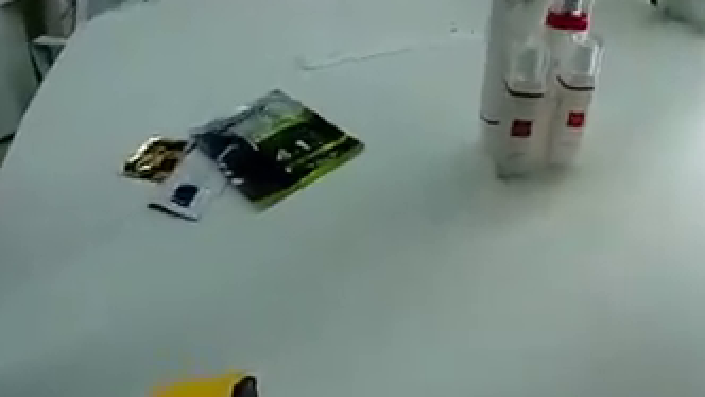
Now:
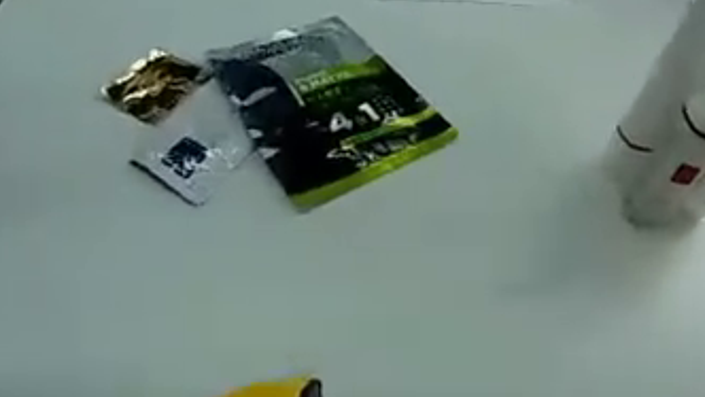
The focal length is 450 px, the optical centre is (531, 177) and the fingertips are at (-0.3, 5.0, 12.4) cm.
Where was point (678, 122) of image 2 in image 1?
[505, 91]
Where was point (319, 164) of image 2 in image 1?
[272, 182]
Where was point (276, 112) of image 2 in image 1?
[240, 157]
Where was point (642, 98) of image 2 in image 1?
[485, 85]
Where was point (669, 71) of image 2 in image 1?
[494, 57]
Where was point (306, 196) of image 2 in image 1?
[264, 200]
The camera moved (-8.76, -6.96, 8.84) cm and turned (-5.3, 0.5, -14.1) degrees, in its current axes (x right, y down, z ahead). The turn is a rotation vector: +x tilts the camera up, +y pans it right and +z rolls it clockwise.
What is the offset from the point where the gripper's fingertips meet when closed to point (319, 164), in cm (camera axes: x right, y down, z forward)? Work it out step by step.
Same point in image 1: (272, 182)
Lens distortion: too large to triangulate
Depth by eye ≈ 22.7 cm
Right of the camera ≈ -11.6 cm
Down from the camera ≈ -0.7 cm
Offset = (right, down, depth) − fingertips = (-11.6, -0.7, 22.7) − (-0.3, 5.0, 12.4) = (-11.3, -5.7, 10.3) cm
Between the fingers? no
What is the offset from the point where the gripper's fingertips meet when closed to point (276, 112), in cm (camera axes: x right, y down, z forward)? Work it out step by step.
Same point in image 1: (240, 157)
Lens distortion: too large to triangulate
Depth by eye ≈ 23.8 cm
Right of the camera ≈ -15.4 cm
Down from the camera ≈ -3.9 cm
Offset = (right, down, depth) − fingertips = (-15.4, -3.9, 23.8) − (-0.3, 5.0, 12.4) = (-15.1, -8.9, 11.4) cm
Between the fingers? no
